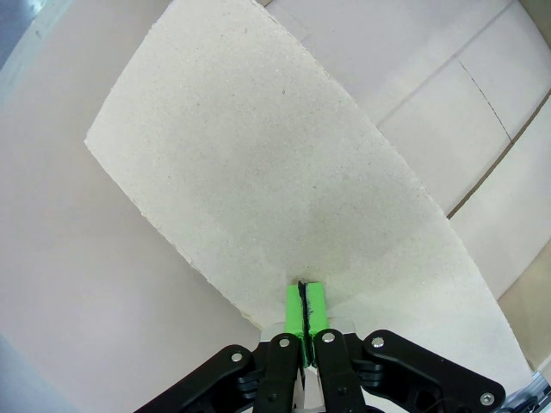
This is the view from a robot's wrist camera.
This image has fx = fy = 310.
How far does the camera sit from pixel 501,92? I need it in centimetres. Its depth is about 21 centimetres.
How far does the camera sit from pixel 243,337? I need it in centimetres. Its depth is about 26 centimetres.
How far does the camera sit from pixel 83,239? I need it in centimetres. Its depth is about 25 centimetres.
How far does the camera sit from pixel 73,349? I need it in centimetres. Its depth is about 28 centimetres.
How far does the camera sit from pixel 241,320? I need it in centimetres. Its depth is about 26 centimetres.
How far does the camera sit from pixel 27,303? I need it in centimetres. Its depth is about 27 centimetres.
